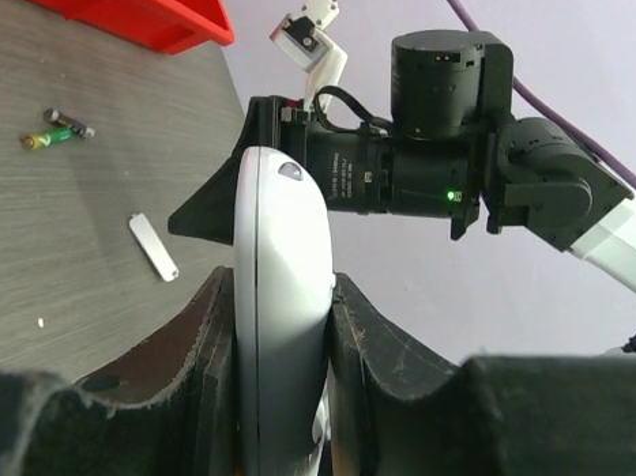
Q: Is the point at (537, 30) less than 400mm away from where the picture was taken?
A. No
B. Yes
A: A
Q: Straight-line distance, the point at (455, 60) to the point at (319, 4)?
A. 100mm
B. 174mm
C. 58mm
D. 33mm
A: A
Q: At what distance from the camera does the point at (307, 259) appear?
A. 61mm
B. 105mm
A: B
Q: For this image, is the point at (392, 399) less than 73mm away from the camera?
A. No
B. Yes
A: B
